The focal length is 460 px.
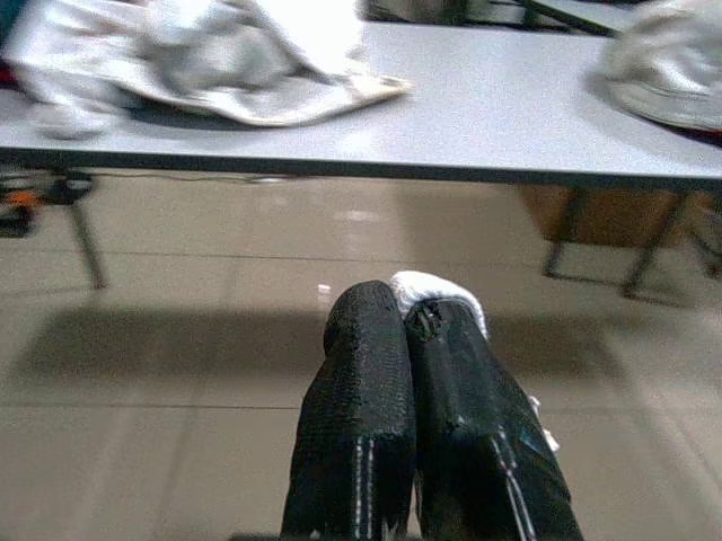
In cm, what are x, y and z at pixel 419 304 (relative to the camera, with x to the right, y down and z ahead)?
(1.0, 0.6, 8.3)

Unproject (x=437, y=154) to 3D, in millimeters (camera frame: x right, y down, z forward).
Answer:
(68, -115, 442)

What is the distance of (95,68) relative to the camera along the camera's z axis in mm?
443

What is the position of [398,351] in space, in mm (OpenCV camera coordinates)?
(5, 12, 71)

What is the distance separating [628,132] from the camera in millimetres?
524

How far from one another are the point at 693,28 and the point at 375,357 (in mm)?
643

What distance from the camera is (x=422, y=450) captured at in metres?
0.064

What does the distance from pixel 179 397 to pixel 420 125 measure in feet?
2.616

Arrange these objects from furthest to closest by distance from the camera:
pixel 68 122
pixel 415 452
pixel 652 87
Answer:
pixel 652 87, pixel 68 122, pixel 415 452

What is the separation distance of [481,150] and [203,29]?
0.924 feet

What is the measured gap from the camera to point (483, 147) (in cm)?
46.5

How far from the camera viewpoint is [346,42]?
0.482 metres

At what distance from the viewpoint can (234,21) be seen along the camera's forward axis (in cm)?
42.2

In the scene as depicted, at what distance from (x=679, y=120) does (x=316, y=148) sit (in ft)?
1.382

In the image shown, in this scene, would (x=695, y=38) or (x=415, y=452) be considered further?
(x=695, y=38)

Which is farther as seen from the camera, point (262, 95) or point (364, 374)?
point (262, 95)

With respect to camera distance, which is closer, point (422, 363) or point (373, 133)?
point (422, 363)

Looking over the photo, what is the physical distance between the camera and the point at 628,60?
573 mm

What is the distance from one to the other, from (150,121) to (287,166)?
155 millimetres

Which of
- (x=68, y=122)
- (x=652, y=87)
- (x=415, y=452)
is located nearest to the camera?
(x=415, y=452)

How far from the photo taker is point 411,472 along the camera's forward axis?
2.38 inches

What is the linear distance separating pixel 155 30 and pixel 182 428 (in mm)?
768

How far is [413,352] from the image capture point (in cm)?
7.5
